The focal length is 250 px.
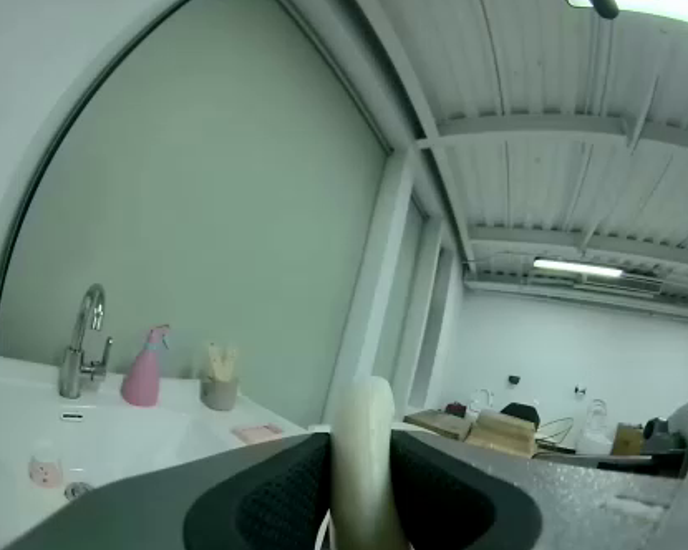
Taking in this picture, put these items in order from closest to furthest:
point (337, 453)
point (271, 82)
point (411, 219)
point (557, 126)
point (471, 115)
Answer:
point (337, 453) → point (271, 82) → point (557, 126) → point (471, 115) → point (411, 219)

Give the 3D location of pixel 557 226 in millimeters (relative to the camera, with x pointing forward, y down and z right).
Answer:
(2637, -720, 2779)

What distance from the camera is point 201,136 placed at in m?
0.86

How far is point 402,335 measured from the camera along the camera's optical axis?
2455 millimetres

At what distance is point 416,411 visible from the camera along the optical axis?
2.49 m

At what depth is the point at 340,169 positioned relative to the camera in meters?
1.59

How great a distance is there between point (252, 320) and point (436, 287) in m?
2.75

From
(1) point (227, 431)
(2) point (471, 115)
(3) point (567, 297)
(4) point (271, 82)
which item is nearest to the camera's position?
(1) point (227, 431)

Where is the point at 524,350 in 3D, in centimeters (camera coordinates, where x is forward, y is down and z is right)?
(340.7, 119.7, 298.4)

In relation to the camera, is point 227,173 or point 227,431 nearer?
point 227,431

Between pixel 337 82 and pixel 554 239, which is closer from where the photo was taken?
pixel 337 82

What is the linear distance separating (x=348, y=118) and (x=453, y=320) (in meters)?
3.15

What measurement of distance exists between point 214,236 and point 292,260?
42.6cm

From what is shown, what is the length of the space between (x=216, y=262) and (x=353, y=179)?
113.6 cm

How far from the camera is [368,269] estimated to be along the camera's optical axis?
1.74 m

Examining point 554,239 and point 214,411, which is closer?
point 214,411

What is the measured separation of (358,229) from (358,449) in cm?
174.7

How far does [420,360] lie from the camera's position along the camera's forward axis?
2951 mm

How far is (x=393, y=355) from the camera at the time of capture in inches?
92.14

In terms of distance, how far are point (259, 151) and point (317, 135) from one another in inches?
18.30

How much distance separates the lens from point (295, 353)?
1.29 meters

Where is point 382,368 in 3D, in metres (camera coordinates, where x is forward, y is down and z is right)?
(2.153, 0.855, 0.344)

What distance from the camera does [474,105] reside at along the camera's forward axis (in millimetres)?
1766
